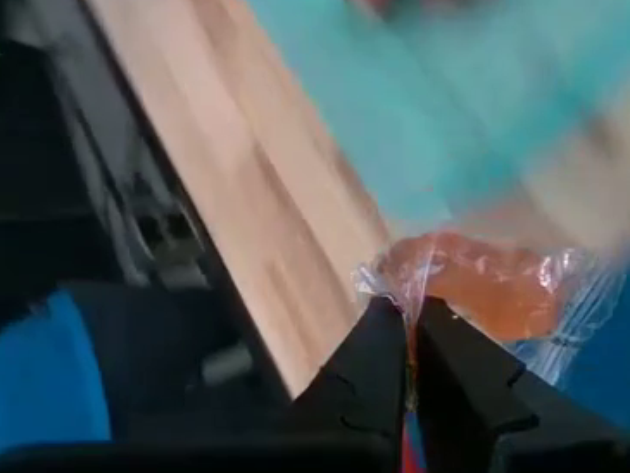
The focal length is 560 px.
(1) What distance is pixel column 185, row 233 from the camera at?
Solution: 44.8 cm
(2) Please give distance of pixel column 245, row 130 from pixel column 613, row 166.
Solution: 24.7 cm
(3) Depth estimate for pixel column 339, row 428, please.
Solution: 6.0 cm
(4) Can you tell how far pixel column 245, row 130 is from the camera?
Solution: 39.5 cm
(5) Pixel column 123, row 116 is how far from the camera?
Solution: 52.0 cm
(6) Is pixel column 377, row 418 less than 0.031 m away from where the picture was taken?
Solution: No
